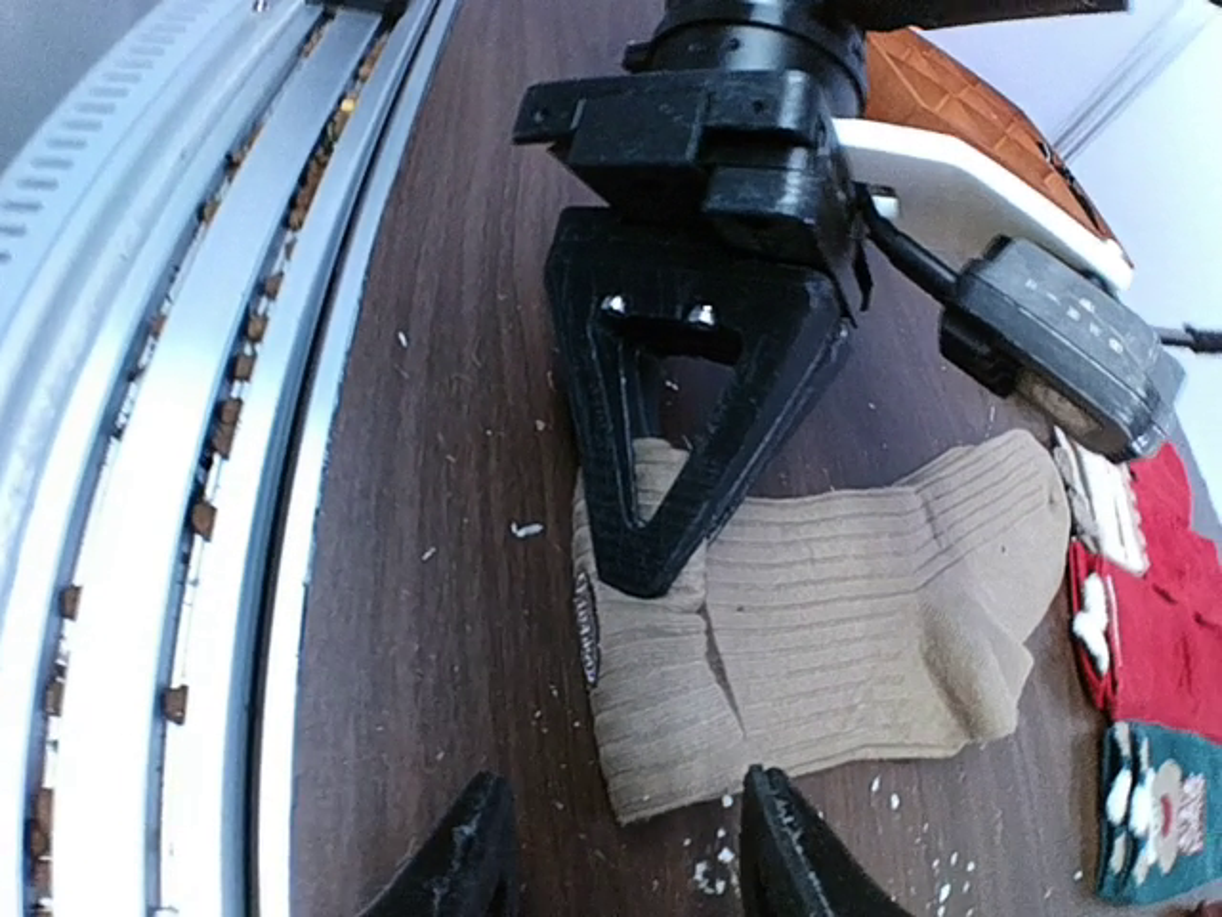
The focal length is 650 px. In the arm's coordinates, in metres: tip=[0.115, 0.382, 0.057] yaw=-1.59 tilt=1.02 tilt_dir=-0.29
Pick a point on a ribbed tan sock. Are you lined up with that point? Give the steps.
Ribbed tan sock: at (846, 625)
Where the gripper would land if lowered vertically: (542, 805)
Offset right in the picture ~ 0.089 m
Offset up in the picture ~ 0.049 m
Picture right, in the arm's axes = (cos(yaw), sin(yaw)) = (cos(-1.59), sin(-1.59)) = (-0.019, -1.000)
Picture up, in the arm's axes = (-sin(yaw), cos(yaw)) = (1.000, -0.019)
Move = offset right * picture right + offset up * picture up = 0.089 * (-0.019, -1.000) + 0.049 * (1.000, -0.019) = (0.047, -0.090) m
Target = tip + move = (0.115, 0.382) + (0.047, -0.090) = (0.162, 0.292) m
Distance to move = sqrt(0.047**2 + (-0.090)**2) = 0.102 m
Lined up (within 0.02 m)? 0.102 >= 0.02, so no
